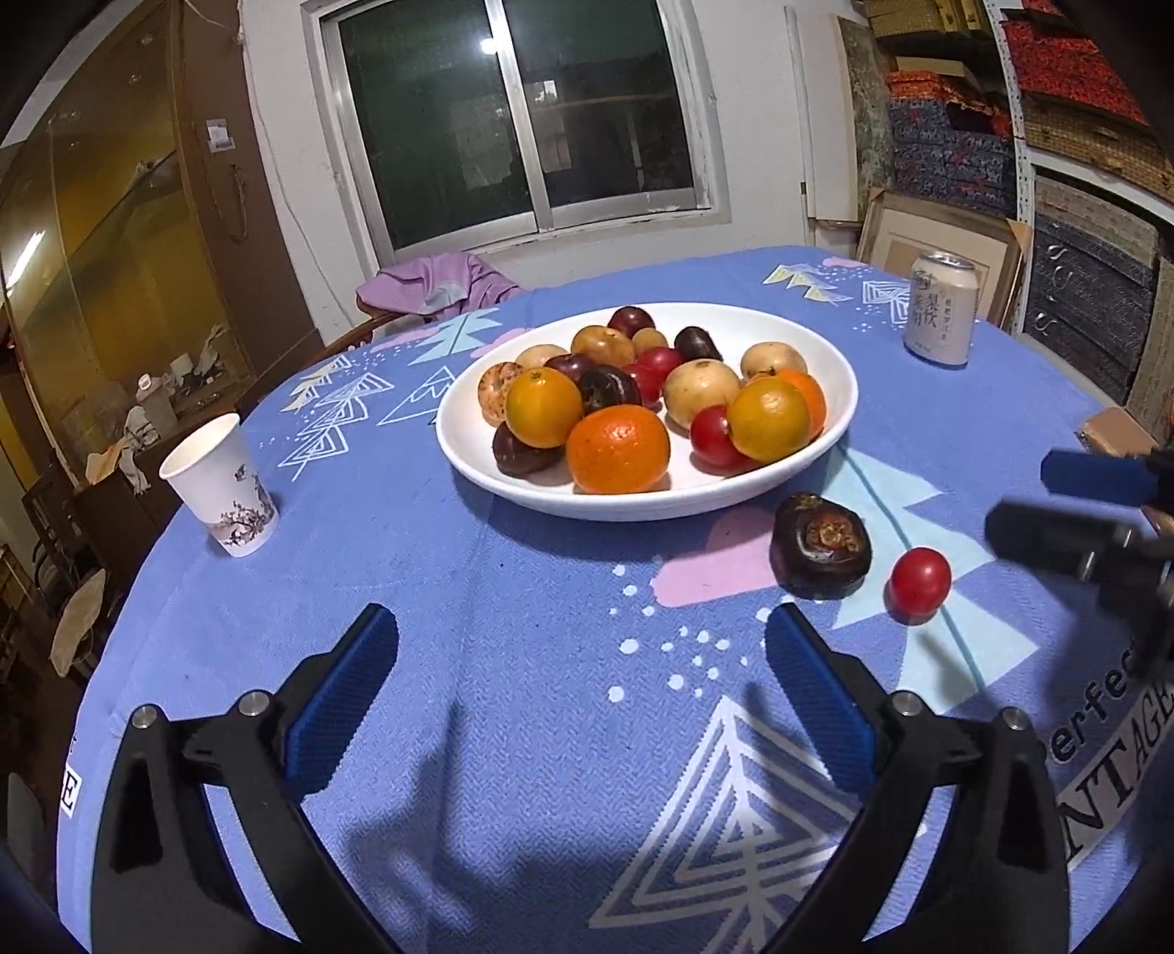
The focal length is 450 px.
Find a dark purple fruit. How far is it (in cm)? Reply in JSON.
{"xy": [821, 548], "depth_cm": 15.6}
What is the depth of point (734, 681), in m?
0.144
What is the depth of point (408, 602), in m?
0.200
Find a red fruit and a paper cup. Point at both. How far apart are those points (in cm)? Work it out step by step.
Red fruit: pixel (715, 448), depth ≈ 20.6 cm
Paper cup: pixel (210, 468), depth ≈ 21.3 cm
Offset in the image plane ≈ 29.6 cm
Depth offset = 21.3 - 20.6 = 0.7 cm
Straight-line distance = √(offset in the image plane² + depth offset²) = √(29.6² + 0.7²) = 29.6 cm
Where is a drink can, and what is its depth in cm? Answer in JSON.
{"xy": [943, 282], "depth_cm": 23.8}
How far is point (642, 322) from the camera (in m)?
0.325
